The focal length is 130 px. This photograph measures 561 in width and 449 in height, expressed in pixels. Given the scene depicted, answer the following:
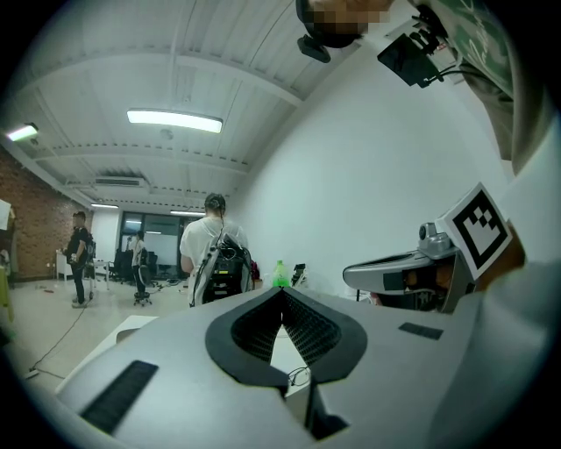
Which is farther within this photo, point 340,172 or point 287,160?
point 287,160

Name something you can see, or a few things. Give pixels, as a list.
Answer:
- glasses [298,374]

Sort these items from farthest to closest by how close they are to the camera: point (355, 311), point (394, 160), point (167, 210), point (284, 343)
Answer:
point (167, 210) > point (394, 160) > point (284, 343) > point (355, 311)

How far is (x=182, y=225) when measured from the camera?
13.719 feet

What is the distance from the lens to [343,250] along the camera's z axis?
2.585 ft

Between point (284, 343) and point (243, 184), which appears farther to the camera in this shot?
point (243, 184)

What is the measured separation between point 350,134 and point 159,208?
5724 millimetres

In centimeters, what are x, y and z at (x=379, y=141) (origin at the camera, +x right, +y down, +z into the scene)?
(57.8, -47.4, 59.7)

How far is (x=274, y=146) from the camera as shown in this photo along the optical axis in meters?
1.772

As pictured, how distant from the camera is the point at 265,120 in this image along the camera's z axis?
5.542 feet

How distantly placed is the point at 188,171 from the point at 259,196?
77.50 inches

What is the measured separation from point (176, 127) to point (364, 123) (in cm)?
243.3

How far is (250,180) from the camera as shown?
254.2cm

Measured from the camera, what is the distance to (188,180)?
2886mm

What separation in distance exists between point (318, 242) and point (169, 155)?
283.1cm

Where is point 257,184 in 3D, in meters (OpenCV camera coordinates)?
(-0.404, -0.651, 2.193)

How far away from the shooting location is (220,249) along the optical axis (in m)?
0.703

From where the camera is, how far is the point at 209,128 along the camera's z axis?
1248 mm
